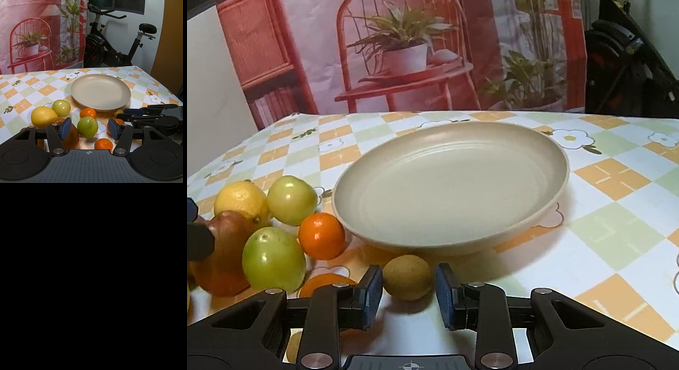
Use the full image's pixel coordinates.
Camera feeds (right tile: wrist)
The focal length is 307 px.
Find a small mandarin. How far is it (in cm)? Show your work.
Pixel: (321, 235)
Opposite edges: (308, 217), (335, 257)
Span in the image = √((335 − 308)² + (257 − 217)²) = 48 px
True span ≈ 3.5 cm
Depth = focal length × true span / span in the image = 307 × 3.5 / 48 = 22.4 cm
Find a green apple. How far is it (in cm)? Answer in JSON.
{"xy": [291, 199], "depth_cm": 25.1}
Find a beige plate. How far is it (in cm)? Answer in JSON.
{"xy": [552, 175], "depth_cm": 22.6}
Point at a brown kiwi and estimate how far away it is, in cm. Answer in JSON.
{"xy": [407, 277], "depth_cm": 14.6}
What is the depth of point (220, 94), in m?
1.06
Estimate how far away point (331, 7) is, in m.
0.75
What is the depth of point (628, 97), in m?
0.91
